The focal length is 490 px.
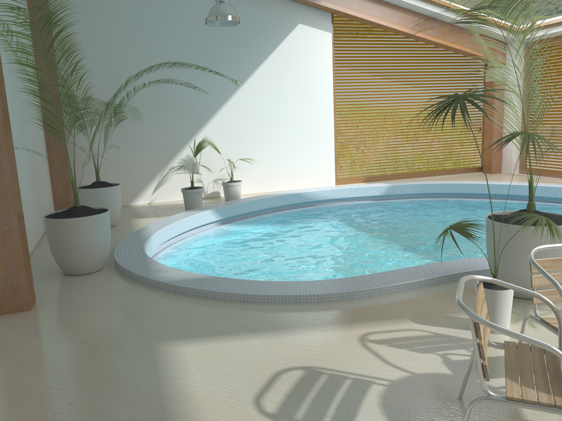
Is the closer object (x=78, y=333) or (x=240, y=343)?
(x=240, y=343)

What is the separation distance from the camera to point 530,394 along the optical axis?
2.04 meters

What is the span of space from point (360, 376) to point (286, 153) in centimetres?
776

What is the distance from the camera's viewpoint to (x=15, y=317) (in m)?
4.10

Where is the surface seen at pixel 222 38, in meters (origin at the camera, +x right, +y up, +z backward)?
(-1.15, 3.37, -9.54)

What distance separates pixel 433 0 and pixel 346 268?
694 cm

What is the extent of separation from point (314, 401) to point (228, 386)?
535 mm

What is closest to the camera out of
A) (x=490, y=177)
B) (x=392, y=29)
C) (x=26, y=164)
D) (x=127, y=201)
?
(x=26, y=164)

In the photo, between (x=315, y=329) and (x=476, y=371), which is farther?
(x=315, y=329)

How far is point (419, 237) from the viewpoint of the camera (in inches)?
282

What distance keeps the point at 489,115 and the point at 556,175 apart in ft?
6.83

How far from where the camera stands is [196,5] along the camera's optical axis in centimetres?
928

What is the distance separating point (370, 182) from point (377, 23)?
135 inches

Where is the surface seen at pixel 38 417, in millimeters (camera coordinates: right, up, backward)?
(-1324, -1132, -2653)

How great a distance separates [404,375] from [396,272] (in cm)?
174

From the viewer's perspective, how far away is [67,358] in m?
3.32

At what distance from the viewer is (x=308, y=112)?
1036cm

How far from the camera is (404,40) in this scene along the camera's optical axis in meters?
11.3

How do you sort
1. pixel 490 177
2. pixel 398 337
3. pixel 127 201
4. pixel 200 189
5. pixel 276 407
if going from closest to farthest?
pixel 276 407 < pixel 398 337 < pixel 200 189 < pixel 127 201 < pixel 490 177

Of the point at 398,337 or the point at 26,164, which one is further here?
the point at 26,164

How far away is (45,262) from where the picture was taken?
225 inches

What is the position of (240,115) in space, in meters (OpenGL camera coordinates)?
(-0.82, 1.94, -9.90)

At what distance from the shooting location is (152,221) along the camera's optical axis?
25.8 feet
